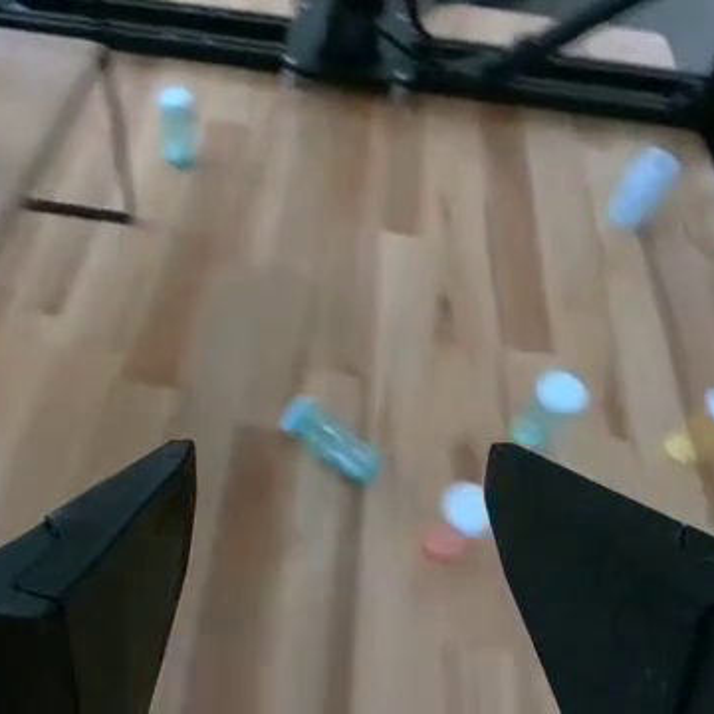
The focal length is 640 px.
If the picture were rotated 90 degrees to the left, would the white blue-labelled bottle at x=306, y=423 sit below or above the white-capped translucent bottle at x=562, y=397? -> below
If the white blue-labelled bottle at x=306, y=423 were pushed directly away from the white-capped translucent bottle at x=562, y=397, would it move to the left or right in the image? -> left
